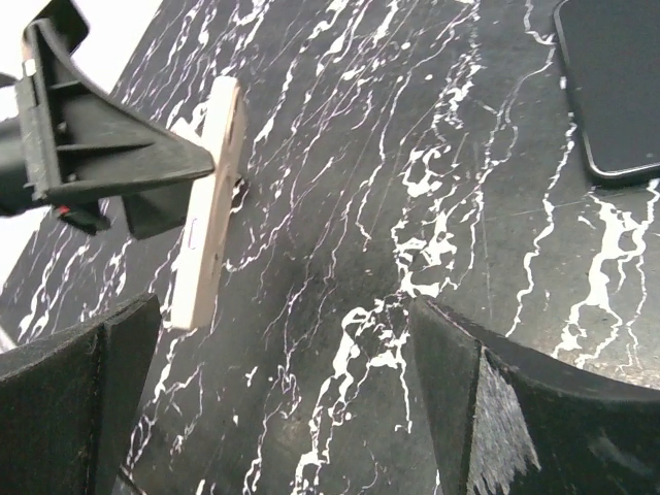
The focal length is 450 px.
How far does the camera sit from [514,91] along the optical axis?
328mm

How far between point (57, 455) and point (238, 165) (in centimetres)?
39.2

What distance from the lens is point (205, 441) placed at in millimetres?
349

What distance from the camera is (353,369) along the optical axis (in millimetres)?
309

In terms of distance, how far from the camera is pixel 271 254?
38.7 cm

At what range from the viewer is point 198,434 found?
0.35 m

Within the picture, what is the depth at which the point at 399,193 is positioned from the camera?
0.34m

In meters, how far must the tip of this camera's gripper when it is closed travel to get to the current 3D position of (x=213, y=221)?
0.12

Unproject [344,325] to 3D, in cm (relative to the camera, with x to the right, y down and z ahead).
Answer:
(1.0, 5.6, 32.5)

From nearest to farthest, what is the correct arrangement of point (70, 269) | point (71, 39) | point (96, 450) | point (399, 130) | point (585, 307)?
point (96, 450)
point (585, 307)
point (71, 39)
point (399, 130)
point (70, 269)

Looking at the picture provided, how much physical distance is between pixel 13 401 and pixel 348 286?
0.896 ft

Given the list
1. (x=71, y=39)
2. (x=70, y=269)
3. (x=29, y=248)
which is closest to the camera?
(x=71, y=39)

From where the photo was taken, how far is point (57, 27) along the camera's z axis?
283mm

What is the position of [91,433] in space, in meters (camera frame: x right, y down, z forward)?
(-0.055, 0.043, 0.098)

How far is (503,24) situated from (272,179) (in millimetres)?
229

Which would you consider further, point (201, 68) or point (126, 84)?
point (126, 84)

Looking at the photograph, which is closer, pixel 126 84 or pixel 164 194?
pixel 164 194

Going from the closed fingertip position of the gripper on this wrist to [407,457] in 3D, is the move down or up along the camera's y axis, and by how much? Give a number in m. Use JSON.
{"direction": "down", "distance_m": 0.108}

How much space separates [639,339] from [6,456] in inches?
10.67

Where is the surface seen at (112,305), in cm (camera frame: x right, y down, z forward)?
(-23.9, 6.4, 47.7)

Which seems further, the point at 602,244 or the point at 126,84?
the point at 126,84

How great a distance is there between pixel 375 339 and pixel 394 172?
0.431 feet

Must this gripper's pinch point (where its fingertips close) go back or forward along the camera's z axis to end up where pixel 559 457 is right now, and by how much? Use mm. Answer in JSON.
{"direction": "back", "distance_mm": 82}

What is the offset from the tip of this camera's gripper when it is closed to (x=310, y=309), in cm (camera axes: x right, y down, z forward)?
(0.1, 2.9, 19.7)

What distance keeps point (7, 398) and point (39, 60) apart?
0.22 metres

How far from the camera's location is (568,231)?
27.4 cm

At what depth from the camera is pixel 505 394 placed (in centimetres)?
8.3
